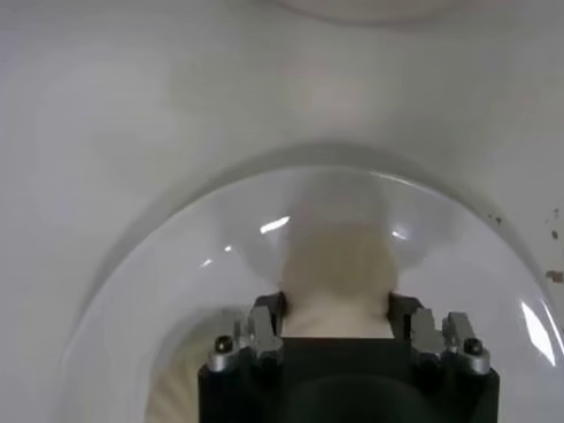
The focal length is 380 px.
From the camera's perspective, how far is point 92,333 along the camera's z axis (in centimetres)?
22.6

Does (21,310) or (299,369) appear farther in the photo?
(21,310)

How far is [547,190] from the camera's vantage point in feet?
0.825

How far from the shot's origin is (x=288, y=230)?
236 millimetres

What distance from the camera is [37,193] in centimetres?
25.4

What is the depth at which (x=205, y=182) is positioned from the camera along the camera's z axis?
0.253 meters

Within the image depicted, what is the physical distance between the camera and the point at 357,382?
0.130 metres

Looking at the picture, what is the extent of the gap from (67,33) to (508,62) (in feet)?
1.002

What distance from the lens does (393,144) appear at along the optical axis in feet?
0.831

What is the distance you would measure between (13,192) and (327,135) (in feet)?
0.672

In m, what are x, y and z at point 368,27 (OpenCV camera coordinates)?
(0.061, -0.129, 0.259)

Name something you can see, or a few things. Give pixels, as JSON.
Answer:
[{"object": "steamed baozi", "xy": [337, 276]}]

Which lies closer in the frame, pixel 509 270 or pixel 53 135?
pixel 509 270

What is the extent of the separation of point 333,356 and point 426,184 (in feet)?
0.494

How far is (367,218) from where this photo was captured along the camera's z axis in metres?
0.235

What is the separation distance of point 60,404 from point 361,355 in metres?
0.182

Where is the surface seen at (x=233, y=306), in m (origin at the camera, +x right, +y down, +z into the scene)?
(-0.030, 0.059, 0.239)

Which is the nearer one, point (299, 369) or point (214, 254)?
point (299, 369)
